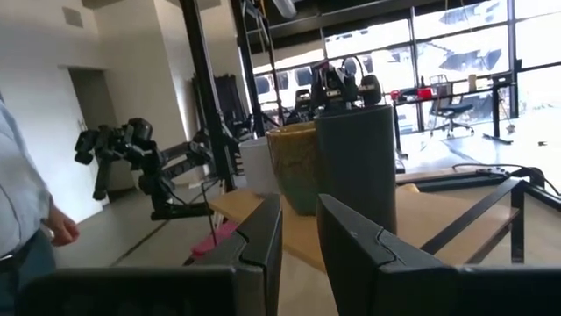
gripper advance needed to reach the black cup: 14.5 centimeters
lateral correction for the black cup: Right
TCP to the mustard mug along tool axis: 22.2 centimeters
